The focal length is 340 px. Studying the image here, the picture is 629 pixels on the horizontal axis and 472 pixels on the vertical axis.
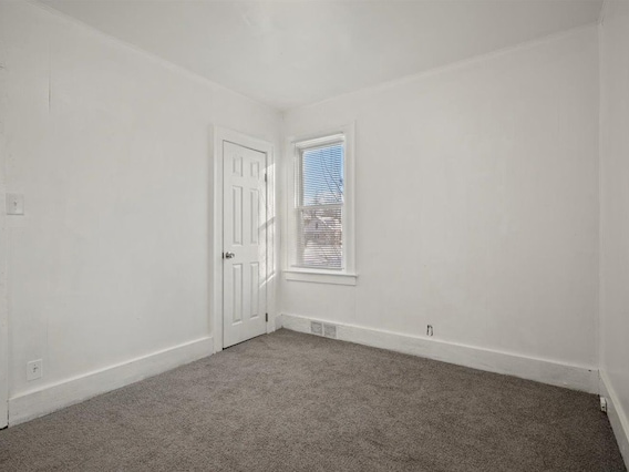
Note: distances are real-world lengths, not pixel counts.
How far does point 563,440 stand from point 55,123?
12.6 feet

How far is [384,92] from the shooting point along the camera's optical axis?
11.8 feet

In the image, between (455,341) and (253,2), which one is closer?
(253,2)

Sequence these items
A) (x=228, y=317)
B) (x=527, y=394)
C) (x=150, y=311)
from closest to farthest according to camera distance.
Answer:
(x=527, y=394)
(x=150, y=311)
(x=228, y=317)

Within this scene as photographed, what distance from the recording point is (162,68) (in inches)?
122

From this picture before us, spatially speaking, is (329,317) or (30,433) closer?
(30,433)

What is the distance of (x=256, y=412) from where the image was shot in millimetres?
2318

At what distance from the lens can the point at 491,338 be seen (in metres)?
3.01

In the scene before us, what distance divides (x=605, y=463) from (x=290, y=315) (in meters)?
3.14

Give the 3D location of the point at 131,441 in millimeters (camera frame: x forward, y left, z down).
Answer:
(2017, 1071, 1203)

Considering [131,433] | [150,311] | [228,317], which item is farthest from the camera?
[228,317]

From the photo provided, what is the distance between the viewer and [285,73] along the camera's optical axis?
11.1 feet

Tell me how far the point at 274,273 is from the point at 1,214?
2.66 meters

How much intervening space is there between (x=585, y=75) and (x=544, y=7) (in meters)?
0.64

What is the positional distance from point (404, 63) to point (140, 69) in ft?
7.73

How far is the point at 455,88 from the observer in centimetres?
319

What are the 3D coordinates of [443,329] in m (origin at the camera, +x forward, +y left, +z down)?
(3.25, -1.23, 0.89)

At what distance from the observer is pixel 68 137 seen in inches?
98.7

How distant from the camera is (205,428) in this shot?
2.14m

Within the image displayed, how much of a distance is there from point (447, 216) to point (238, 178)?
2234 millimetres

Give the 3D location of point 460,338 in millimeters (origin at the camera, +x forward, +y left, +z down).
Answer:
(3167, -1356, 952)

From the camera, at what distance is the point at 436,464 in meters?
1.78

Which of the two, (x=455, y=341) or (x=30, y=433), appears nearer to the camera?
(x=30, y=433)
